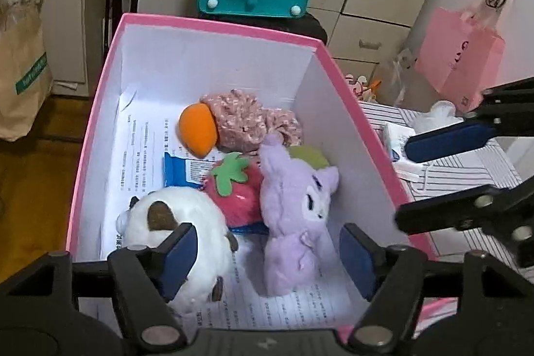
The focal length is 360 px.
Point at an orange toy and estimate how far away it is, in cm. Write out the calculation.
Pixel: (196, 133)
Opposite edges: (186, 106), (208, 153)
Size in pixels = √((208 - 186)² + (153 - 106)²) = 52 px
Actual size ≈ 5.0 cm
Distance = focal length × actual size / size in pixels = 360 × 5.0 / 52 = 34.6 cm
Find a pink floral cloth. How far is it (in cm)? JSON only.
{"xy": [250, 123], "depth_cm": 33.2}
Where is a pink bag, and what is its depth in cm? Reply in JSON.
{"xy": [459, 65], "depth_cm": 100.6}
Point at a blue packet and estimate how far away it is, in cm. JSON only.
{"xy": [182, 170], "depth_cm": 31.1}
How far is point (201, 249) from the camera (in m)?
0.209
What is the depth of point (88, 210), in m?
0.195
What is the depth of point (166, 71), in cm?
35.9
